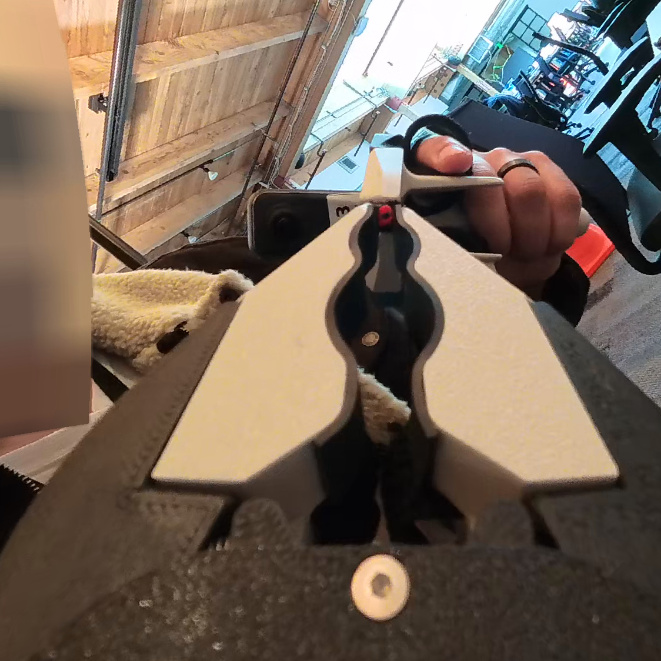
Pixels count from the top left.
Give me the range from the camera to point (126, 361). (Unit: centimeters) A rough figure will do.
~35 cm
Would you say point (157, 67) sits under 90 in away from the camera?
no
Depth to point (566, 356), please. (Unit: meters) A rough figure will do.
~0.08 m
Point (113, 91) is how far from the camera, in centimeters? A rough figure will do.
~320 cm
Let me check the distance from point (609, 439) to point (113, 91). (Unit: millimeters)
~3849 mm
